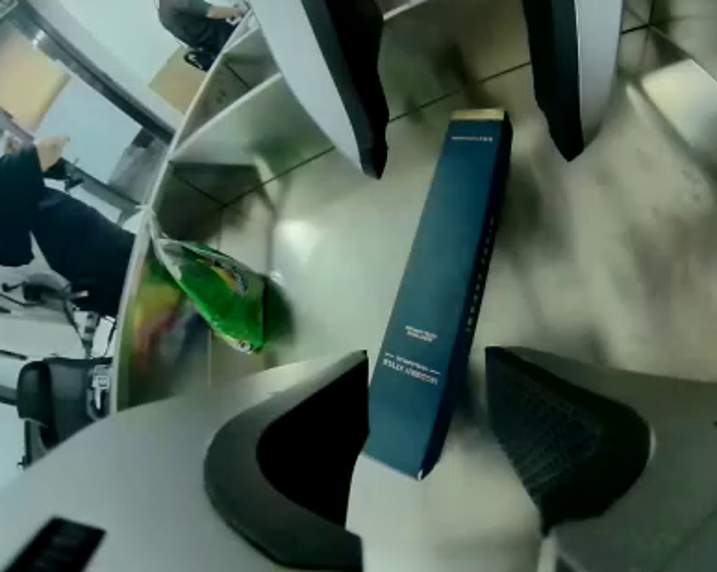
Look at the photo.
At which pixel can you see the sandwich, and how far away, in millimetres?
This photo doesn't show any sandwich.
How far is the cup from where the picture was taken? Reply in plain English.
I don't see any cup in this image.
